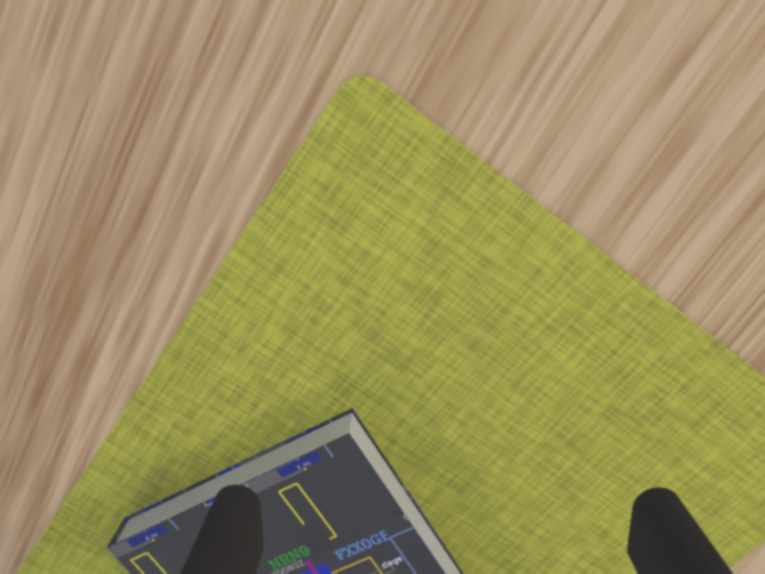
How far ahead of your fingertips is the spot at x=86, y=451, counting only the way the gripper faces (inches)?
It's 6.5 in.

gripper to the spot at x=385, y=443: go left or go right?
The spot at x=385, y=443? left.

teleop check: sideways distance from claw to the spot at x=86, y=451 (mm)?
Something like 169 mm left.

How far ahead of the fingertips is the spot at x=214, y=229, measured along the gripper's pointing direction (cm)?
That'd be 15.7 cm.

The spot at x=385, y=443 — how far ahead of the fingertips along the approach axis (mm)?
I'd say 164 mm.

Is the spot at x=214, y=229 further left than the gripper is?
Yes

